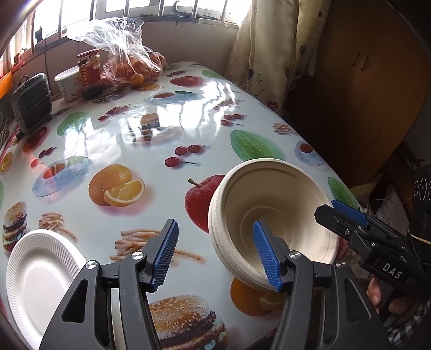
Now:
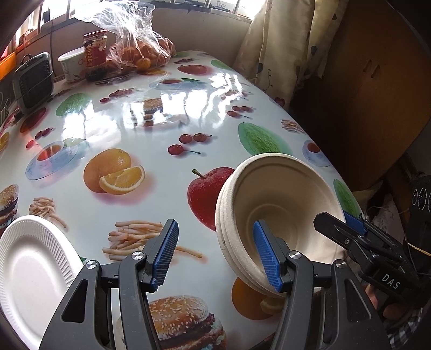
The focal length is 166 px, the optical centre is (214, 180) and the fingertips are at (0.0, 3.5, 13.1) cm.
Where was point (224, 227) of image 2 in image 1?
[215, 230]
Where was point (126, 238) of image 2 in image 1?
[131, 245]
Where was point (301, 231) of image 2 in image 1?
[295, 230]
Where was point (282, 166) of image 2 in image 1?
[271, 170]
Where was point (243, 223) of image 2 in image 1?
[237, 225]
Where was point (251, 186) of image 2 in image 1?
[241, 191]
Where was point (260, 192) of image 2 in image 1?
[250, 195]
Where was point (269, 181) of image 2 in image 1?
[259, 185]
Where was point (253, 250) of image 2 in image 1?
[249, 251]
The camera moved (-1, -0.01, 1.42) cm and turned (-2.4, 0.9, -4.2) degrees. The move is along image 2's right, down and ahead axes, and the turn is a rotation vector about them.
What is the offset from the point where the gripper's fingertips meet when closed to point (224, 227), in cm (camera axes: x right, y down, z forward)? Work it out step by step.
In image 1: (215, 230)
Lens distortion: small
Corrected for the turn = (215, 230) rotated by (2.4, -0.9, 4.2) degrees = (209, 222)
Disparity in x = 209 − 224 = -15 px
Pixels from centre = 209 − 214 = -5 px
Depth = (focal length × move right − pixels from centre × move ahead) / disparity = (166 × (-1) − (-5) × 1.42) / (-15) = (-166 − (-7.1)) / (-15) = -158.9 / (-15) = 10.6 cm
Right of the camera = (x − centre x) × depth / focal length = (224 − 214) × 10.6 / 166 = 0.6 cm
Down from the camera = (y − centre y) × depth / focal length = (227 − 180) × 10.6 / 166 = 3.0 cm
Offset = (right, down, depth) − fingertips = (0.6, 3.0, 10.6) − (0.0, 3.5, 13.1) = (0.6, -0.5, -2.5) cm
Between the fingers? maybe
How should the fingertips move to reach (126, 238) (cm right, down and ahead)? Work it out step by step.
In image 1: (131, 245)
Lens distortion: too large to triangulate
Estimated depth ≈ 13.4 cm
Right of the camera ≈ -8.3 cm
Down from the camera ≈ 5.4 cm
Offset = (right, down, depth) − fingertips = (-8.3, 5.4, 13.4) − (0.0, 3.5, 13.1) = (-8.3, 1.9, 0.3) cm
Between the fingers? no
